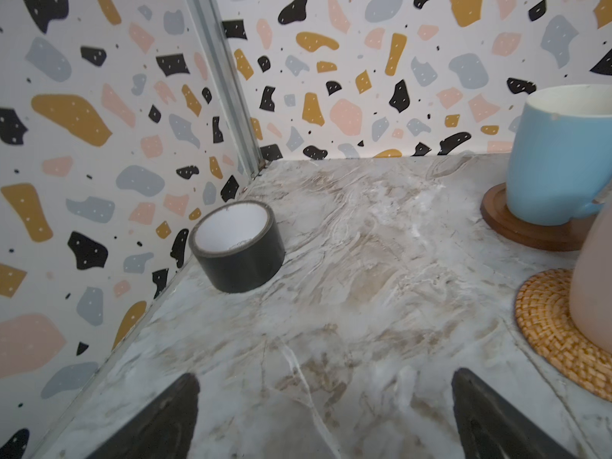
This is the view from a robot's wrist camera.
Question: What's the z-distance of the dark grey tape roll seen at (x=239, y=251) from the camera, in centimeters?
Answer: approximately 24.8 centimeters

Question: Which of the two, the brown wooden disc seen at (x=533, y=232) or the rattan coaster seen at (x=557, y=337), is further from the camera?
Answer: the brown wooden disc

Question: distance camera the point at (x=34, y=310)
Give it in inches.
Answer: approximately 9.9 inches

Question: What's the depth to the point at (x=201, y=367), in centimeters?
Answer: approximately 22.0 centimeters

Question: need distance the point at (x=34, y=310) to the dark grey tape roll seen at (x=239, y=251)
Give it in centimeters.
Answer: approximately 19.3 centimeters

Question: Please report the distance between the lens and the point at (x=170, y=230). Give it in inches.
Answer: approximately 15.2 inches

